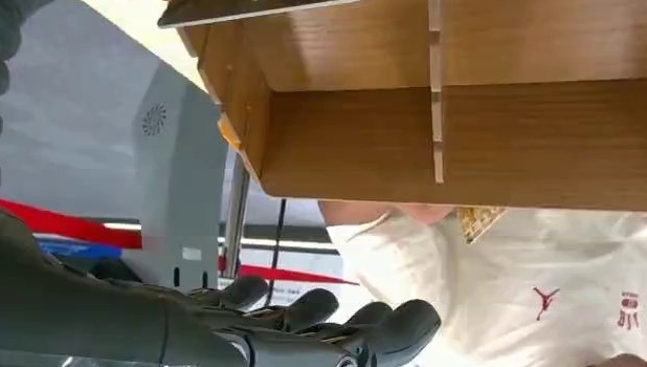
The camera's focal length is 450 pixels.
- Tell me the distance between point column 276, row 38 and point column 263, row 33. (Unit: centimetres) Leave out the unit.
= 0.7
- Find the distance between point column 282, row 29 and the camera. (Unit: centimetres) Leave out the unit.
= 22.5
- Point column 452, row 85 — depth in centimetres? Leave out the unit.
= 23.8
